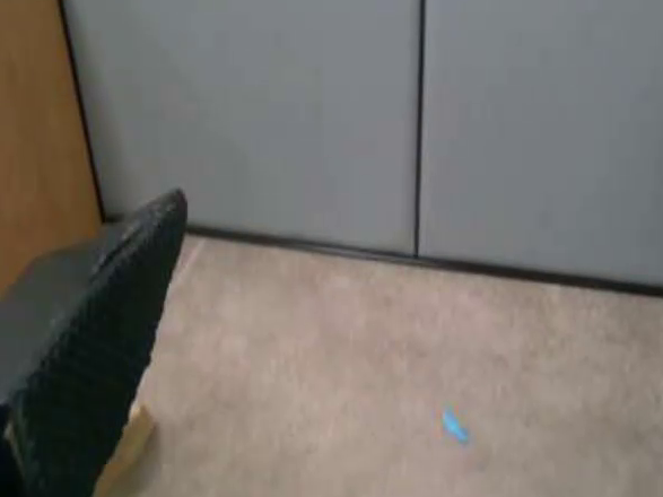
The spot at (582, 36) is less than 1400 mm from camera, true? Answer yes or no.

Yes.

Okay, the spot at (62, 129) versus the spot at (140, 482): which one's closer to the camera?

The spot at (140, 482).

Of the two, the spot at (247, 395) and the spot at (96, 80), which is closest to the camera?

The spot at (247, 395).

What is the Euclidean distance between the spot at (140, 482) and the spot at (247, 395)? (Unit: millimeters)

141 mm.

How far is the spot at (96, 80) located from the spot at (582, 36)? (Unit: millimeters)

738 mm.

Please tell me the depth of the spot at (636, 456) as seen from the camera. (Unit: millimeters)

622 mm.

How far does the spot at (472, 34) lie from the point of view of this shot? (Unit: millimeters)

711 mm.

